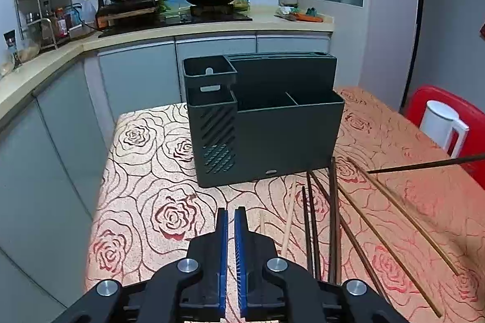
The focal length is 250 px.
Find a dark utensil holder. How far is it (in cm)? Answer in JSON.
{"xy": [265, 115], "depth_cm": 30.3}
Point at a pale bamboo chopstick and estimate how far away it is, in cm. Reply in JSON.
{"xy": [375, 182], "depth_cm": 34.7}
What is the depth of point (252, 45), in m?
1.091
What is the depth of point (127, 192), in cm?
35.2
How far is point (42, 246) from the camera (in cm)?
56.6
